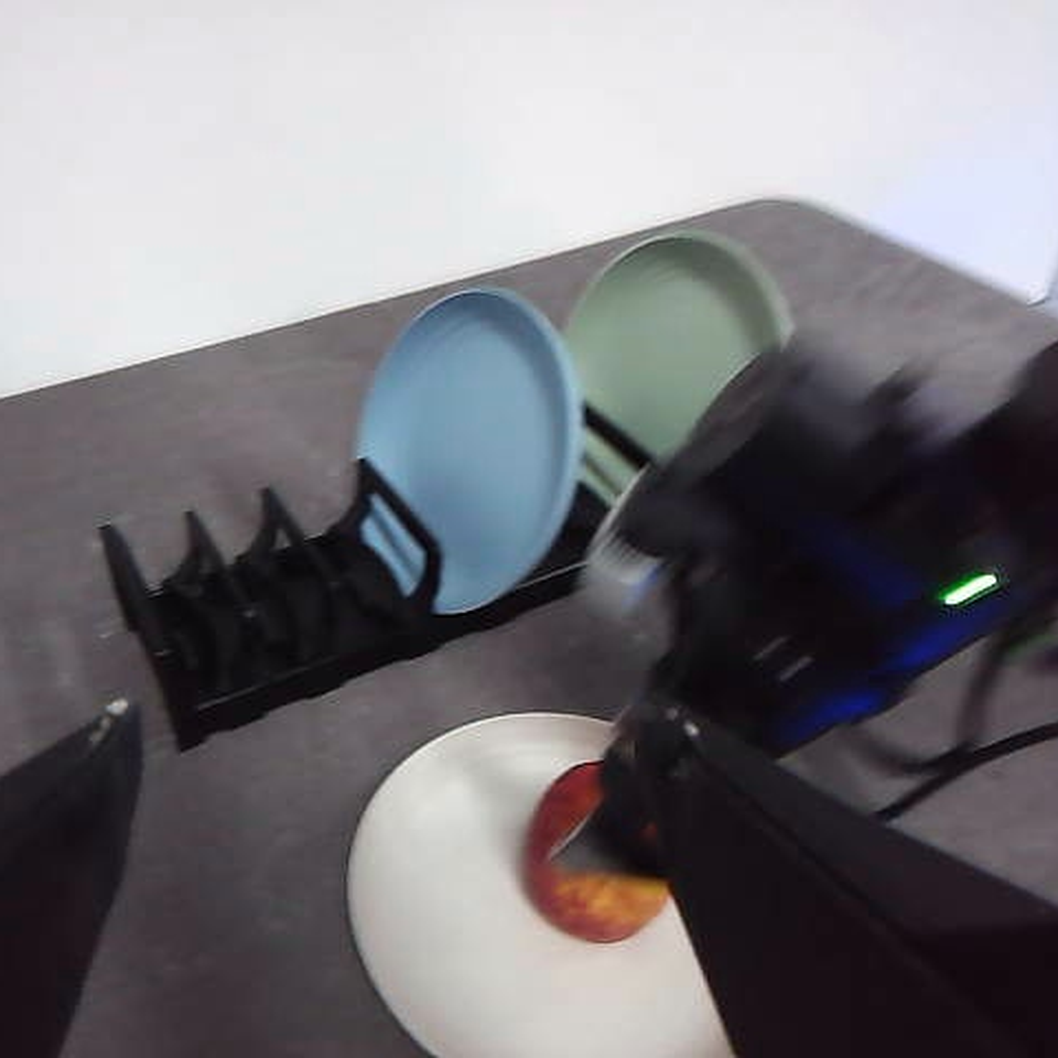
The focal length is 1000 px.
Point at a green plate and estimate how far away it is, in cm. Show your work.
Location: (686, 307)
Edge pixels: (594, 404), (748, 252)
Size in the image = sqrt((748 - 594)**2 + (404 - 252)**2) = 216 px
Actual size ~ 14.4 cm
Distance from the camera = focal length * actual size / size in the image = 1000 * 14.4 / 216 = 66.7 cm
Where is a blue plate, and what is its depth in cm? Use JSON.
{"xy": [470, 424], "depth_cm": 63.2}
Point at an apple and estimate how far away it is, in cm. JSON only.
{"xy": [591, 904], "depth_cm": 45.0}
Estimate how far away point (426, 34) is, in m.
0.845
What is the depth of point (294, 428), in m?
0.810
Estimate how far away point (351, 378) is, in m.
0.869
